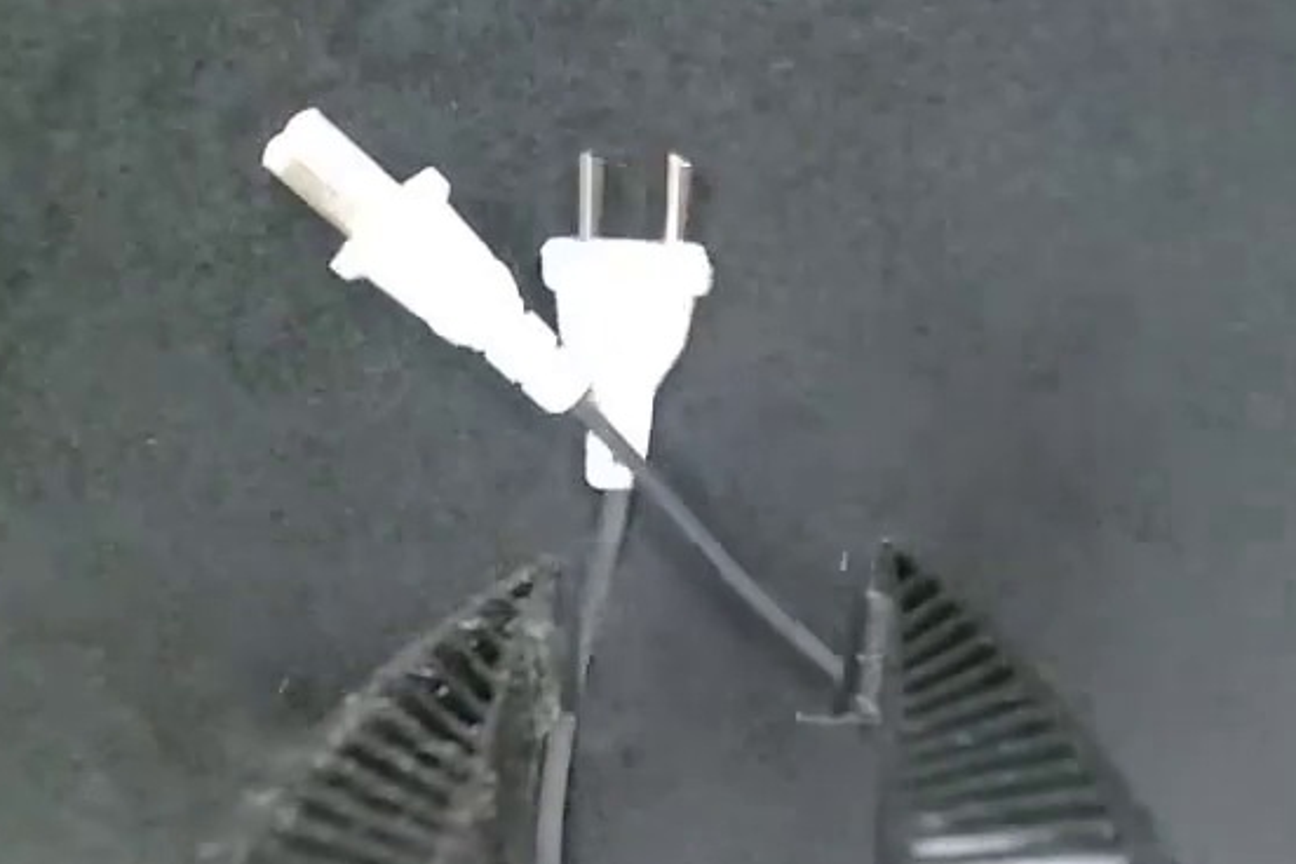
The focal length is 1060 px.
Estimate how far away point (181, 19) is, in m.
0.15
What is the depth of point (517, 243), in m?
0.17
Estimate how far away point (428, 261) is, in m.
0.15
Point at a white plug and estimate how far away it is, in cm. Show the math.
Location: (628, 292)
Edges: (543, 261), (690, 316)
Size in the image = √((690 - 543)² + (316 - 261)²) = 157 px
True size ≈ 2.5 cm
Depth = focal length · true size / size in the image = 1060 · 2.5 / 157 = 16.9 cm
